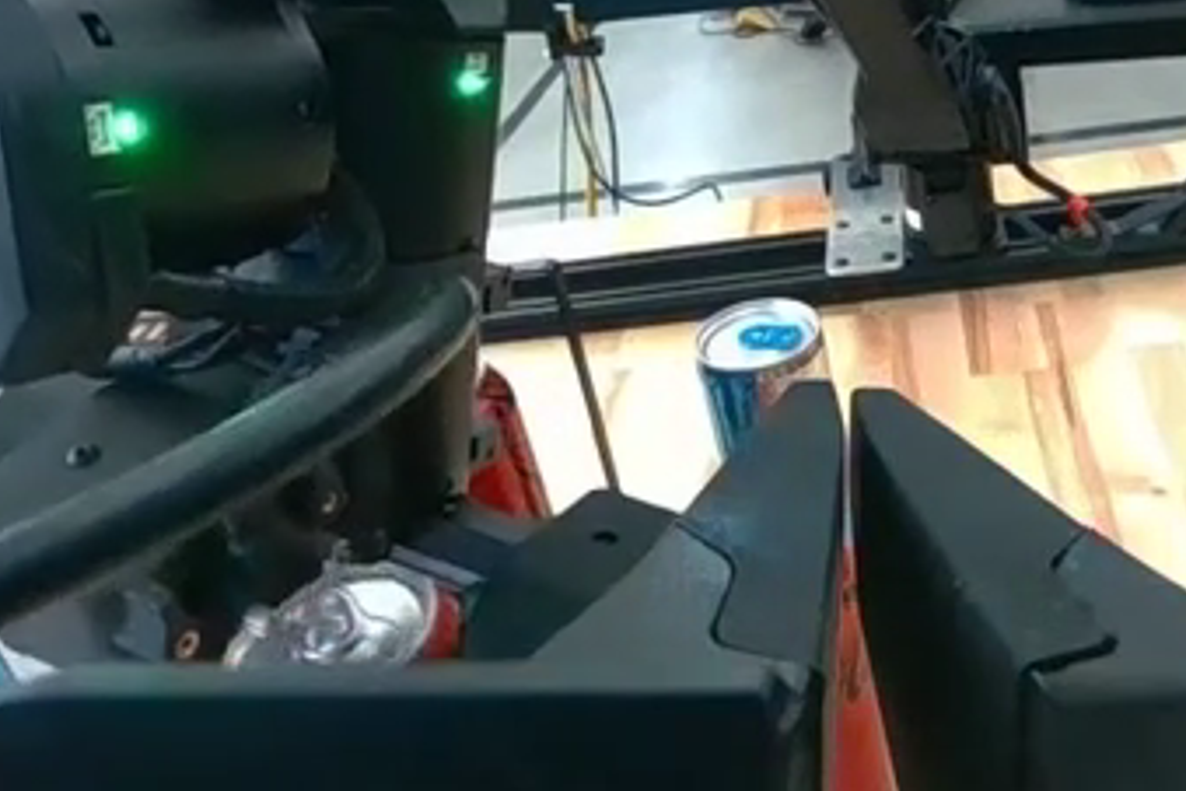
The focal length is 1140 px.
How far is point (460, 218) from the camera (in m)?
0.24
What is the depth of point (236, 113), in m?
0.19
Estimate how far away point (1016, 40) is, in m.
0.97
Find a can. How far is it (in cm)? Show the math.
Position in the image: (757, 334)
Edges: (706, 386), (822, 359)
Apparent size = √((822 − 706)² + (386 − 359)²) = 119 px
Real size ≈ 4.7 cm
Depth = focal length × real size ÷ apparent size = 1140 × 4.7 ÷ 119 = 45.0 cm
